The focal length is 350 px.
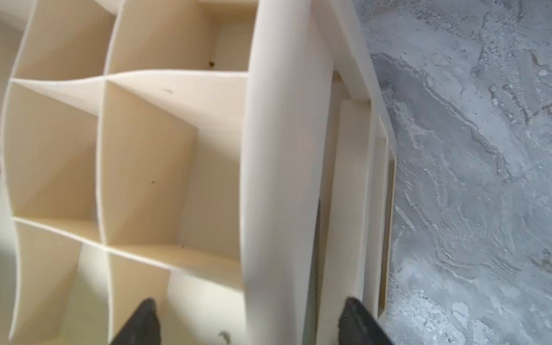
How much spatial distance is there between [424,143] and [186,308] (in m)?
0.261

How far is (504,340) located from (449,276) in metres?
0.049

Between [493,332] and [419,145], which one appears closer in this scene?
[493,332]

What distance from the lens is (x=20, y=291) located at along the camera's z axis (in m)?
0.159

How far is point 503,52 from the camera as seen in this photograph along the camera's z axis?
1.032 ft

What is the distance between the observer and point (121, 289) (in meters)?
0.129

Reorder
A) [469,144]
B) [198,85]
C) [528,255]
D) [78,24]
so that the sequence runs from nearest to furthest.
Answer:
[198,85]
[78,24]
[528,255]
[469,144]

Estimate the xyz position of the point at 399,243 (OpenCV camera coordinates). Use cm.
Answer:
(10.7, 5.5, 32.5)

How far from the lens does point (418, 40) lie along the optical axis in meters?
0.344

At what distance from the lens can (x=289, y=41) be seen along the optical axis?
87 millimetres

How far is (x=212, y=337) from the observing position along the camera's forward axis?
144 millimetres

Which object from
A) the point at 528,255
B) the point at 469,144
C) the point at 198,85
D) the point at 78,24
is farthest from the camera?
the point at 469,144

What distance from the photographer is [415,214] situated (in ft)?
1.062

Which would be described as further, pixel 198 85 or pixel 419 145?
pixel 419 145

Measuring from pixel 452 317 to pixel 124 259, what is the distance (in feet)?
0.888

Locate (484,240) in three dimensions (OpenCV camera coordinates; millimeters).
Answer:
(166, 48, 302)

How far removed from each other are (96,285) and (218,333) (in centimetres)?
7.4

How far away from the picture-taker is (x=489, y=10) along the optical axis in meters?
0.323

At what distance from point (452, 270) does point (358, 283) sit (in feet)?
0.581

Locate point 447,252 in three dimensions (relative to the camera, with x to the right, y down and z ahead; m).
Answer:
(0.140, 0.059, 0.311)

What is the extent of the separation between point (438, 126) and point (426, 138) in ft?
0.046

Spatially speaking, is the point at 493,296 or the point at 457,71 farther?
the point at 457,71

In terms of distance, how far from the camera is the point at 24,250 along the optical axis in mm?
157
